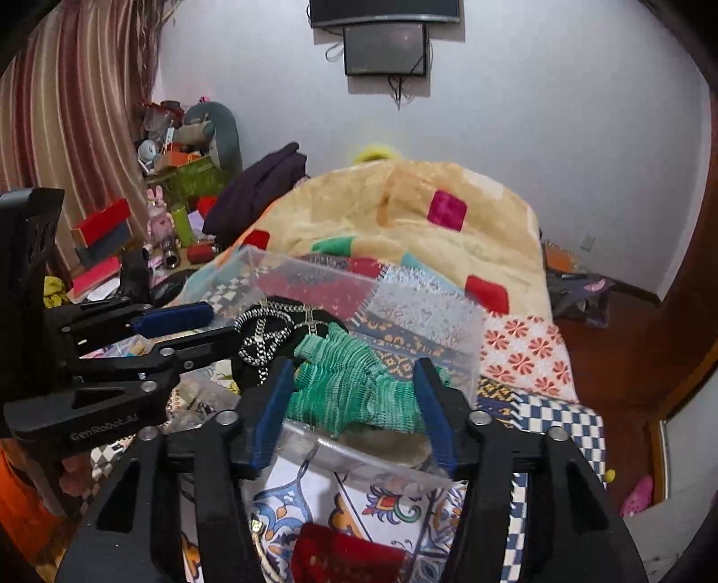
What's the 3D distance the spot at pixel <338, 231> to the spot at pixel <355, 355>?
~47.9 cm
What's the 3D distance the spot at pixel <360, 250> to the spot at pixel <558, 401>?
~39.8 cm
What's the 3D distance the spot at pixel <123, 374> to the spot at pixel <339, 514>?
~17.1 cm
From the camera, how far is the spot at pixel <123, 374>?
~8.7 cm
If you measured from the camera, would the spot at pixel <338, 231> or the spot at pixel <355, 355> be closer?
the spot at pixel <355, 355>
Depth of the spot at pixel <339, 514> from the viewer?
~15.8 cm
